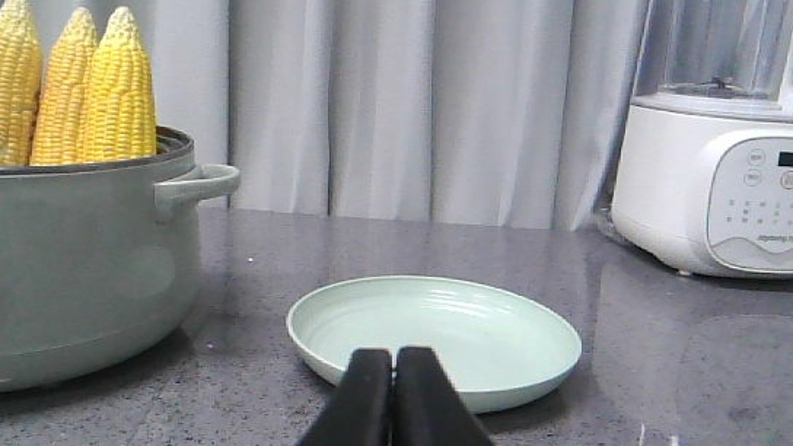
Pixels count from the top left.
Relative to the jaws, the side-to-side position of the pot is 176 millimetres left.
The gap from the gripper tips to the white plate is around 395 millimetres.
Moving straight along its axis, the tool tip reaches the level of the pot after 257 millimetres.
